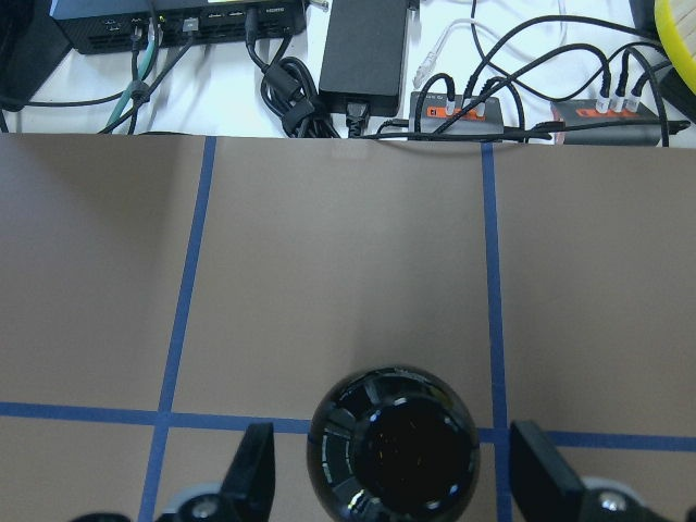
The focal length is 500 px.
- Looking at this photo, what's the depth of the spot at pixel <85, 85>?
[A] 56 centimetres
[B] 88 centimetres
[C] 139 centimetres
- [A]
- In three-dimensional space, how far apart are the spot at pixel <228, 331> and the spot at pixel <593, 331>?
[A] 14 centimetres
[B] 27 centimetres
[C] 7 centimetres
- [B]
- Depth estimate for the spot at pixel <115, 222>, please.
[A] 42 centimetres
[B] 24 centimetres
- [A]
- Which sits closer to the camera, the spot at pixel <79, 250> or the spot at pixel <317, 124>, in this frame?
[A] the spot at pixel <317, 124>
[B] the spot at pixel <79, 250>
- [B]
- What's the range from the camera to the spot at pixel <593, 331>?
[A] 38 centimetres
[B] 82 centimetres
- [A]
